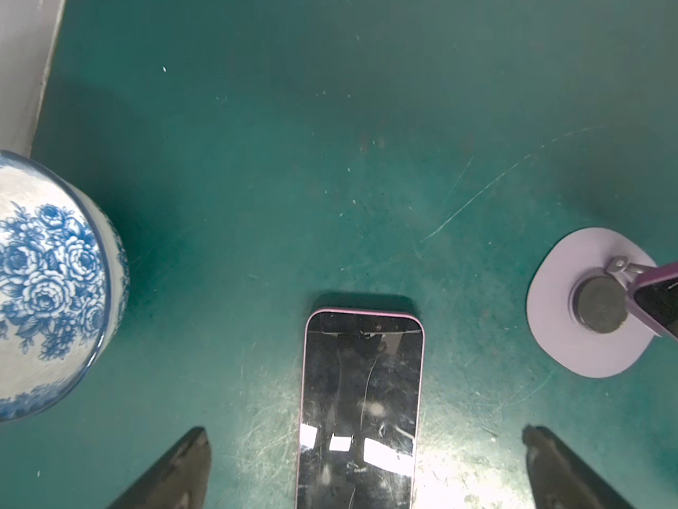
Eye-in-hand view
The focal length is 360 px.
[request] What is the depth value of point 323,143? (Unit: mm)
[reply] approx. 216 mm
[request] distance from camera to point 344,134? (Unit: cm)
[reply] approx. 21.4 cm
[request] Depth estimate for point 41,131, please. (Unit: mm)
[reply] approx. 228 mm
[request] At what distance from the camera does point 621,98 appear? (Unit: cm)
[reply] approx. 20.0 cm
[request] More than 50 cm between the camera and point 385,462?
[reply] no
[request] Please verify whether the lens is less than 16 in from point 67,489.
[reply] yes
